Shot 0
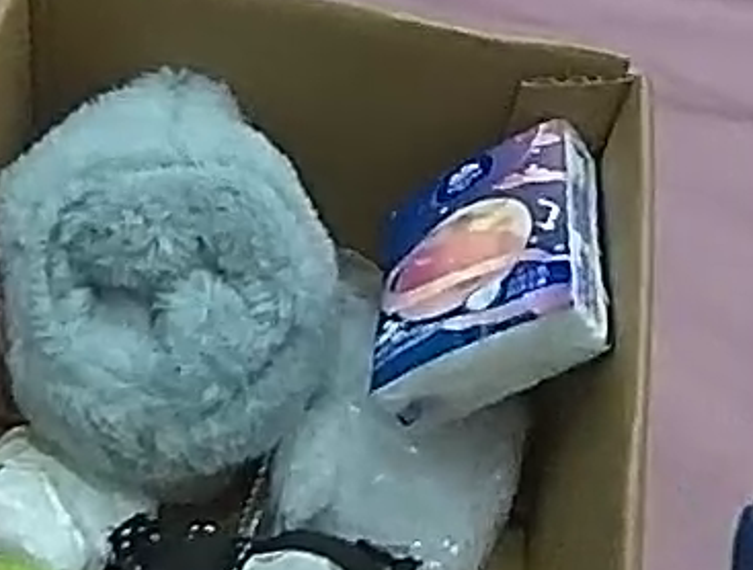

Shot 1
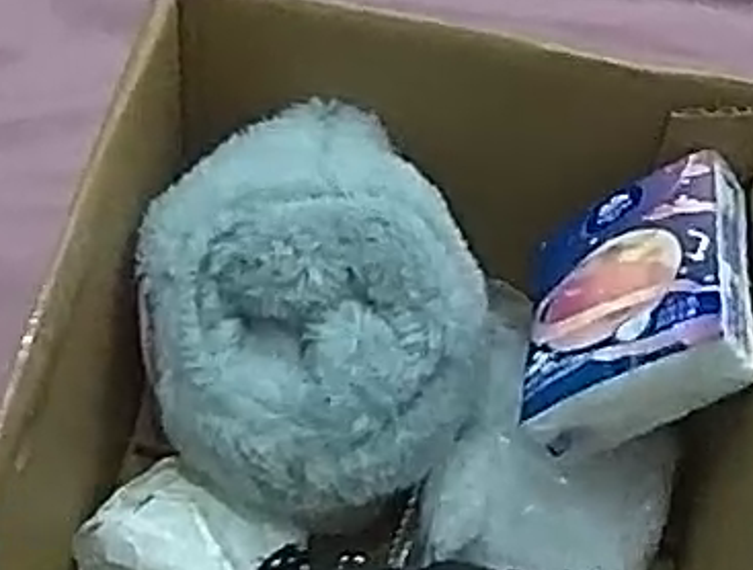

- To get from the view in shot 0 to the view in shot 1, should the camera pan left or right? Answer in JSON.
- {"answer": "left"}
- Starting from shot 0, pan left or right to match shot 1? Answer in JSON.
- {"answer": "left"}
